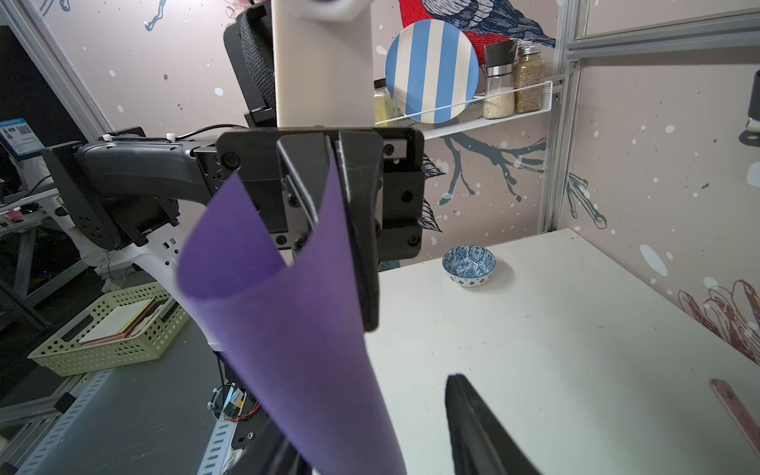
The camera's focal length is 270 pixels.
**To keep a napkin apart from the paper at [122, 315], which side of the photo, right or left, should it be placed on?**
right

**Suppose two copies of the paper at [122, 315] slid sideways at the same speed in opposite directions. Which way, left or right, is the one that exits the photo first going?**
left

